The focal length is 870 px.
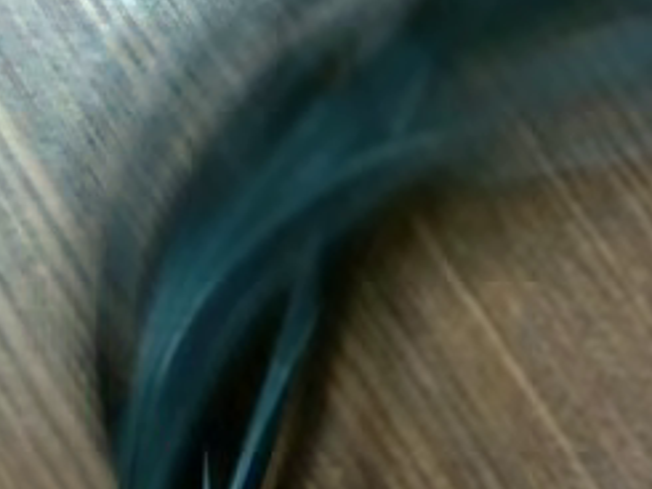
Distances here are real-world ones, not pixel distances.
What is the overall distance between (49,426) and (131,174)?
0.033m

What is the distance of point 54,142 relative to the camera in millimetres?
103

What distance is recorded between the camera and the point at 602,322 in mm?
100

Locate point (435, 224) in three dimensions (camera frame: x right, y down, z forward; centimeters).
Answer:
(1.2, -0.2, 10.1)

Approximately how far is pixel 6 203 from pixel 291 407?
43mm

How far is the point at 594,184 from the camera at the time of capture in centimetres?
10.0

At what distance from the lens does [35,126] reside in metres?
0.103

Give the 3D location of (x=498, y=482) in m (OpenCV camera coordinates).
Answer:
(0.019, 0.026, 0.100)

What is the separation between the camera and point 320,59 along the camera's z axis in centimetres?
10.2

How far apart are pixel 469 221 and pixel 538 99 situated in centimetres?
1.5

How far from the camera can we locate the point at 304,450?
100 mm

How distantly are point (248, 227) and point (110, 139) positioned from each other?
2.0 cm

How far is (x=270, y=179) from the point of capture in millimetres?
100

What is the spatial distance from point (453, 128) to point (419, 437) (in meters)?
0.035

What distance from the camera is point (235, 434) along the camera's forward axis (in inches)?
3.88

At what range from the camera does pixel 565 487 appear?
0.326 ft

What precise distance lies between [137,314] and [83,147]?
0.071 ft

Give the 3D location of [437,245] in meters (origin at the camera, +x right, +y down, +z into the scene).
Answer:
(0.012, 0.000, 0.101)
